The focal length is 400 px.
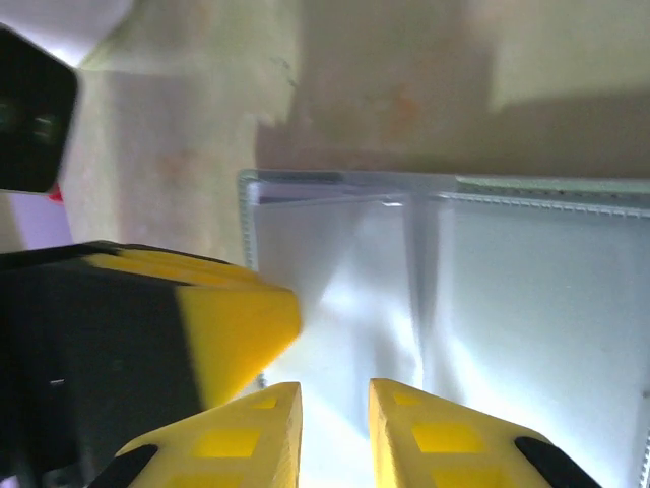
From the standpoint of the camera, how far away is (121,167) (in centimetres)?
30.4

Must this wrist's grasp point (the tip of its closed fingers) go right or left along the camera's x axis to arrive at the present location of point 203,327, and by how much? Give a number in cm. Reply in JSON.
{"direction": "left", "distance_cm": 3.4}

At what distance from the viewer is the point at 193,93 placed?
197mm

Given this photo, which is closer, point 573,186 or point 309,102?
point 573,186

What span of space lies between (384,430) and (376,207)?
0.060 metres

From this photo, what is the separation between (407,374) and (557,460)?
0.198 feet

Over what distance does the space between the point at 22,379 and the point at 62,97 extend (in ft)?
0.290

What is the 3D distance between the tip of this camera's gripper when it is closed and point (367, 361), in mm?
35

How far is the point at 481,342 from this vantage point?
97mm

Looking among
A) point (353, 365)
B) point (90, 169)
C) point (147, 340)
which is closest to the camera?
point (147, 340)

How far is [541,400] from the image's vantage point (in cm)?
8.9

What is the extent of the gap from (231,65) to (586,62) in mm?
135

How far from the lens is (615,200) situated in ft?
0.236

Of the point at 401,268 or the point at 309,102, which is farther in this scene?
the point at 309,102

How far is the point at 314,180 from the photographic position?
0.138 metres

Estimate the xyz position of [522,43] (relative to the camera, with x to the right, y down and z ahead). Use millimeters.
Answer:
(42, -43, 84)

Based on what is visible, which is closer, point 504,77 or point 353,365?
point 504,77

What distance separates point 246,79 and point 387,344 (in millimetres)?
118

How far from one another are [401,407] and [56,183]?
0.446 feet

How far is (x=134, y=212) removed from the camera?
30.3cm

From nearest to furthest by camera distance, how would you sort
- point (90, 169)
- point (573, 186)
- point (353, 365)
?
point (573, 186), point (353, 365), point (90, 169)

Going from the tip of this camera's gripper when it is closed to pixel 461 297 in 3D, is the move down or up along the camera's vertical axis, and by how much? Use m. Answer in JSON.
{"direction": "up", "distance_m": 0.023}

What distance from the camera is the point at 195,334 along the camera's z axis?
0.100 meters

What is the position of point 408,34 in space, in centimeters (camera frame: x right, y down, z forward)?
(2.1, -5.6, 10.4)

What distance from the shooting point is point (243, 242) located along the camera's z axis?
0.190 metres

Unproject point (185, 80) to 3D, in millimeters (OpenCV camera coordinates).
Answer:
(-73, -83, 200)

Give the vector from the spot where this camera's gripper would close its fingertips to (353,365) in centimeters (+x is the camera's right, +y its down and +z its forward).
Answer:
(0.7, 0.4, 3.9)
